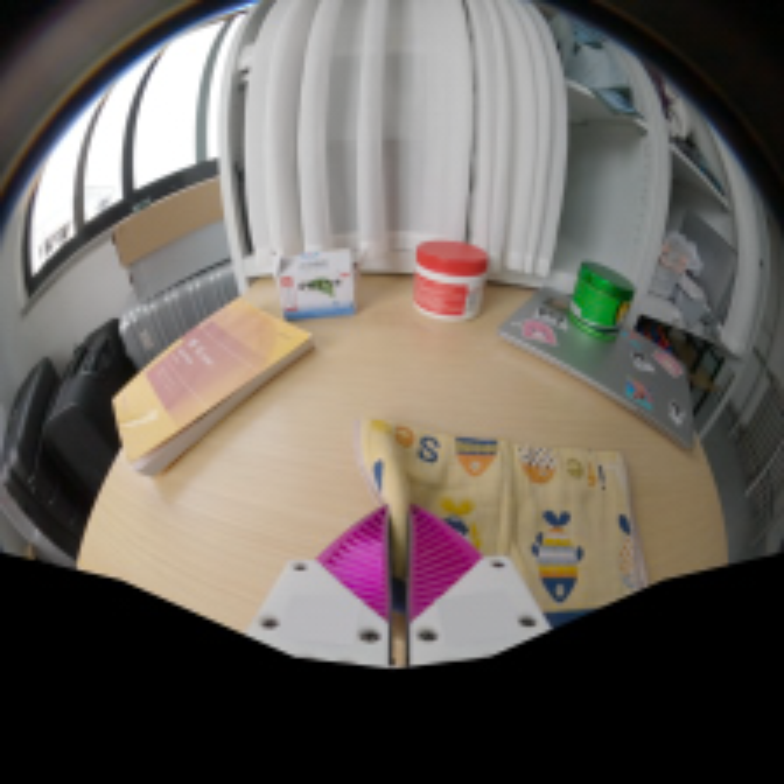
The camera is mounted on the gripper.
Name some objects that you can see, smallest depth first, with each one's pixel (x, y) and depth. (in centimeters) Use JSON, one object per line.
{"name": "gray laptop", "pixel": [628, 369], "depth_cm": 31.0}
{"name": "thick yellow book", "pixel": [232, 351], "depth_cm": 31.5}
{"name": "green can", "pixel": [600, 302], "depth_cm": 32.8}
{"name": "red and white jar", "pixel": [449, 278], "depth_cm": 35.2}
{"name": "small white box", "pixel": [320, 285], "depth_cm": 37.4}
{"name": "silver suitcase", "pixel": [148, 327], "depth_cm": 55.8}

